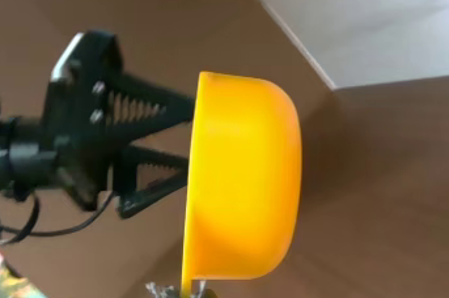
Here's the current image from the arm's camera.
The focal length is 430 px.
how long is the yellow scoop at pixel 245,156 actually, not in the image It's 5.4 cm long.
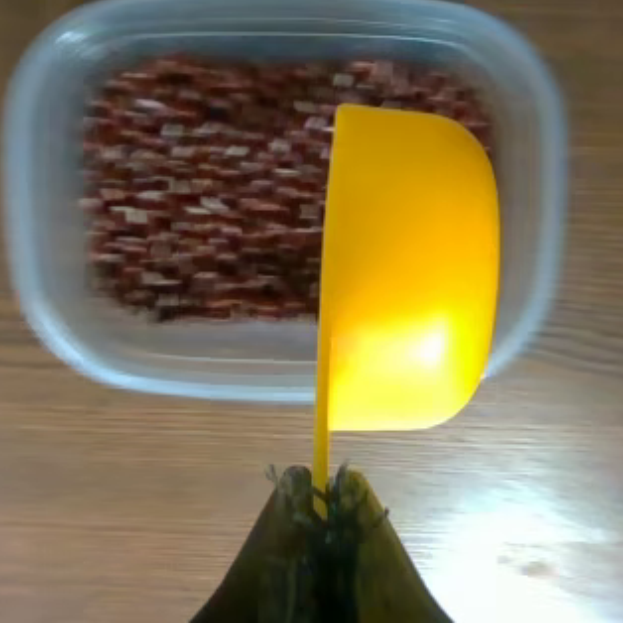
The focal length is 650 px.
how long is the scoop actually, not in the image It's 5.5 cm long.
